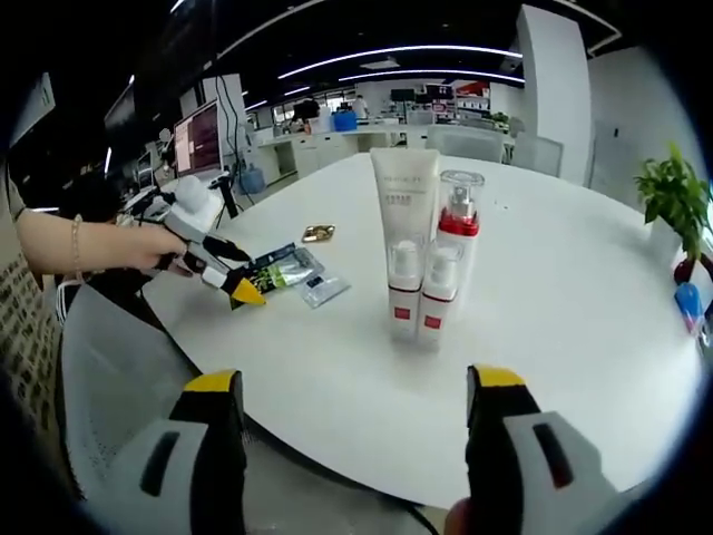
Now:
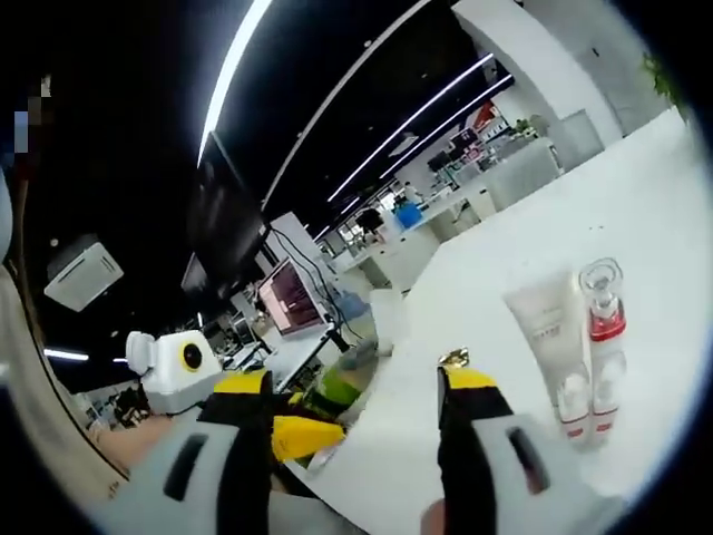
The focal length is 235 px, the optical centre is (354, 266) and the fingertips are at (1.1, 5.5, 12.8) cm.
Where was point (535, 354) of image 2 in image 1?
[382, 218]
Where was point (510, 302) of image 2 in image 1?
[374, 158]
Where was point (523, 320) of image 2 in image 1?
[381, 177]
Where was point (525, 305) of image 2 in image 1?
[386, 165]
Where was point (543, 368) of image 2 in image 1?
[386, 232]
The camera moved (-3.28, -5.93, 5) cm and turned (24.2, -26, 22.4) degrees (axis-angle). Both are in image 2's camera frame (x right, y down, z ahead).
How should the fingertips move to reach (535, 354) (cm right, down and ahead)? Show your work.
Same point in image 1: (382, 218)
Lens distortion: too large to triangulate
Depth ≈ 14.2 cm
Right of the camera ≈ 15.2 cm
Down from the camera ≈ 7.4 cm
Offset = (right, down, depth) - fingertips = (15.2, 7.4, 14.2) - (1.1, 5.5, 12.8) = (14.1, 1.9, 1.4) cm
Between the fingers? no
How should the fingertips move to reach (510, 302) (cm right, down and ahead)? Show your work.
Same point in image 1: (374, 158)
Lens distortion: too large to triangulate
Depth ≈ 14.4 cm
Right of the camera ≈ 11.6 cm
Down from the camera ≈ 2.7 cm
Offset = (right, down, depth) - fingertips = (11.6, 2.7, 14.4) - (1.1, 5.5, 12.8) = (10.5, -2.8, 1.6) cm
Between the fingers? no
